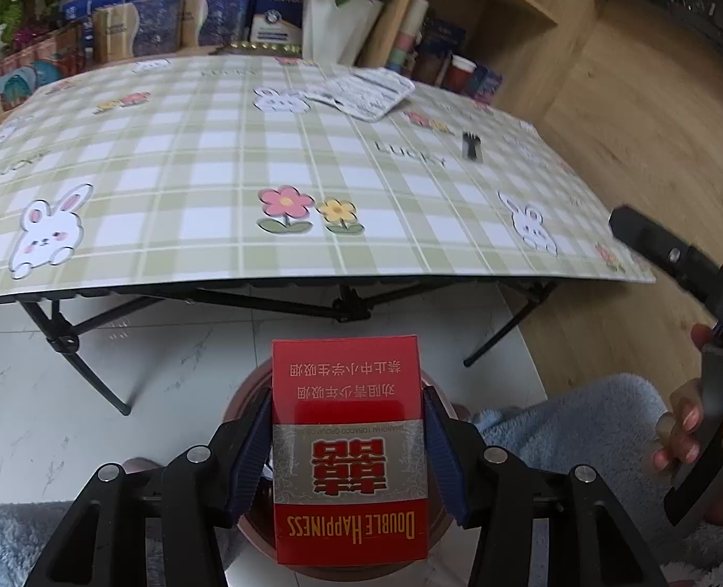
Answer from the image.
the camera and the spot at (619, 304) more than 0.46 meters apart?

yes

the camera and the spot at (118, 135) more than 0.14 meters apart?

yes

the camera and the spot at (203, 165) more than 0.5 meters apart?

no

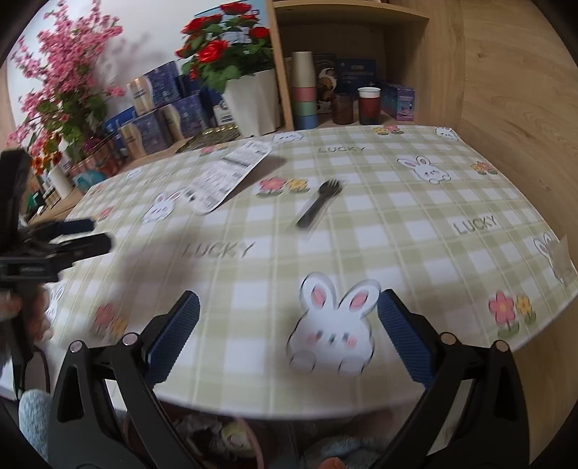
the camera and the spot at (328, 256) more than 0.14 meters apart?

yes

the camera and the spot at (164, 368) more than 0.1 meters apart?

no

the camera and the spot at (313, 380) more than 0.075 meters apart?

yes

